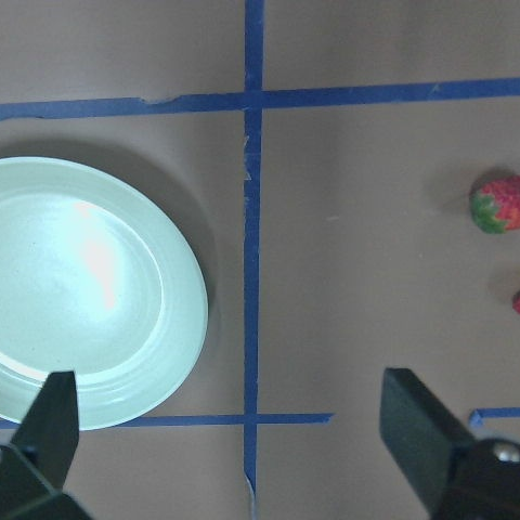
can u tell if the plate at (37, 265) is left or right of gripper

Left

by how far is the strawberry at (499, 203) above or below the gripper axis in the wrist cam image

Up 1.7 inches

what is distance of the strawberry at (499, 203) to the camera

About 11.1 inches

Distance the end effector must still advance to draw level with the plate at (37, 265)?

About 6.6 inches

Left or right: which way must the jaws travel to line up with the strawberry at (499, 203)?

Right

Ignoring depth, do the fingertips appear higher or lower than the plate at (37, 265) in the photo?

Lower

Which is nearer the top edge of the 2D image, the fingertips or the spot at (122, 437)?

The fingertips

